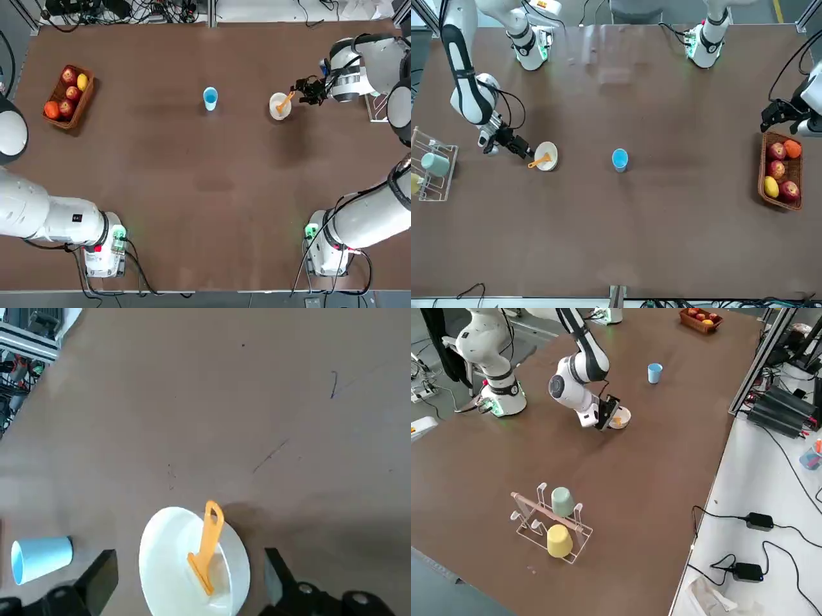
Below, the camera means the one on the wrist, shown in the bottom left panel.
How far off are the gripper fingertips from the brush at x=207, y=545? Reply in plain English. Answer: Close to 1.9 inches.
